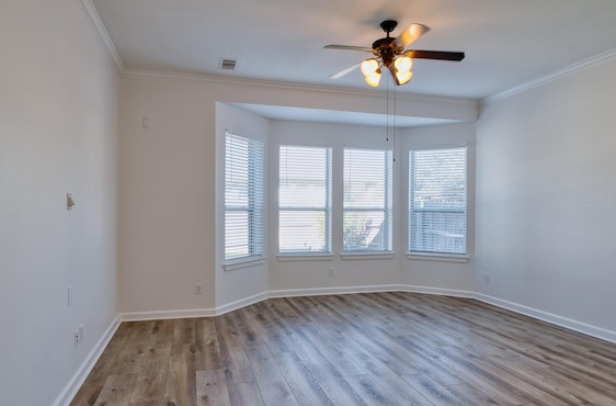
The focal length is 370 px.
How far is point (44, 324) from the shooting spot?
2.02 m

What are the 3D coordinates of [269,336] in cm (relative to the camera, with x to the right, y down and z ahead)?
(-39, 134, 372)

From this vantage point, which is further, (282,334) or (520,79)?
(520,79)

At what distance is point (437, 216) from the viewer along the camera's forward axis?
5.73m

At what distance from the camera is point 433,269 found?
5.73 meters

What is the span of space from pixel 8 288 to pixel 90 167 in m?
1.57

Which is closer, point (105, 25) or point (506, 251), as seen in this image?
point (105, 25)

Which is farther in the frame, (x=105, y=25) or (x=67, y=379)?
(x=105, y=25)

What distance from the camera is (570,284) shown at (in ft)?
13.7

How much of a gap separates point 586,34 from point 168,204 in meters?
4.41

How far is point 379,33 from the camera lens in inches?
131

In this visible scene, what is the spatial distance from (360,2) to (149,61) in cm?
234

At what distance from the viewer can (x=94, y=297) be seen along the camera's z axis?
3091mm

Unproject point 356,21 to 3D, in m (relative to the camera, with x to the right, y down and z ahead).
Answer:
(0.39, -1.47, 3.09)

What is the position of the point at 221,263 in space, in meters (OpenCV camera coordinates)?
(-1.05, 0.74, 4.49)

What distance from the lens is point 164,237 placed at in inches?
167

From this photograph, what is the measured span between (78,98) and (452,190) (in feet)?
15.9

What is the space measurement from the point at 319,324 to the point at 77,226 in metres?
2.62

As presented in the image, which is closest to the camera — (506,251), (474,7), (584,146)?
(474,7)

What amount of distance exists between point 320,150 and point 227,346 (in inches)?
126

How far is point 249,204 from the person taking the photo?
499 cm

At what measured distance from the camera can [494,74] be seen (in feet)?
14.4

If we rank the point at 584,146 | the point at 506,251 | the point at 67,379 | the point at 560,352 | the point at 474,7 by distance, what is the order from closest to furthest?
the point at 67,379 → the point at 474,7 → the point at 560,352 → the point at 584,146 → the point at 506,251
